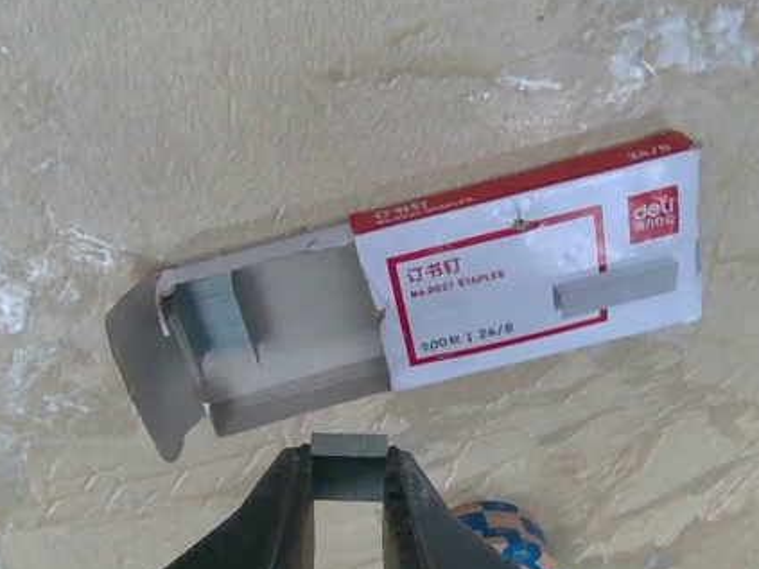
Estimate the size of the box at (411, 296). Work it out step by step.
Actual size ≈ 12.0 cm
Opposite edges: (122, 374), (697, 221)
Size in pixels = sqrt((697 - 122)^2 + (374 - 221)^2) = 595 px
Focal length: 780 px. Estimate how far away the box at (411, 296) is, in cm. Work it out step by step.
Distance from the camera = focal length * actual size / size in pixels = 780 * 12.0 / 595 = 15.7 cm
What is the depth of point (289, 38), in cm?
13.7
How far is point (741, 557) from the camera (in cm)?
23.4
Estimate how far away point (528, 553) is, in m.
0.20
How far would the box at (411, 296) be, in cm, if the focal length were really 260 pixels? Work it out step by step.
Distance from the camera = focal length * actual size / size in pixels = 260 * 12.0 / 595 = 5.2 cm
